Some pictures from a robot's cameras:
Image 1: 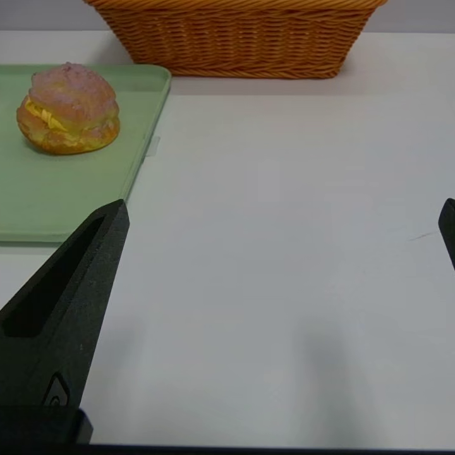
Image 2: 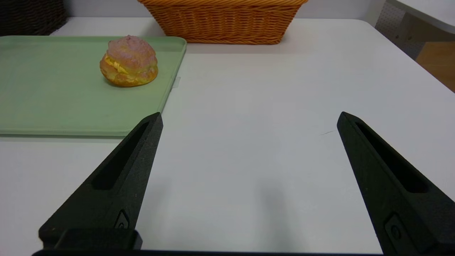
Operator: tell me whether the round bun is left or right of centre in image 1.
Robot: left
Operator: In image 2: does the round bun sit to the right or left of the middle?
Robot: left
